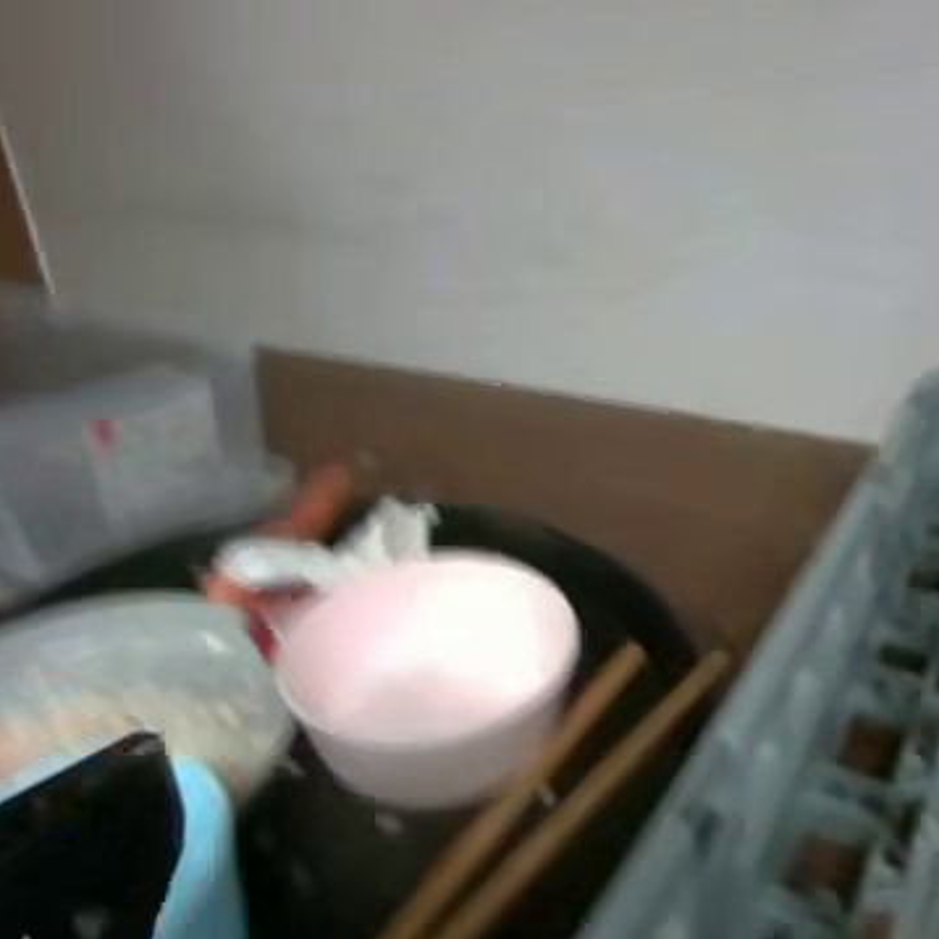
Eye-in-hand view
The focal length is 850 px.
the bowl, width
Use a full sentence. To grasp the bowl, the gripper must open about 11.4 cm.
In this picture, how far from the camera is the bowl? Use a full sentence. Looking through the camera, the bowl is about 39.3 cm away.
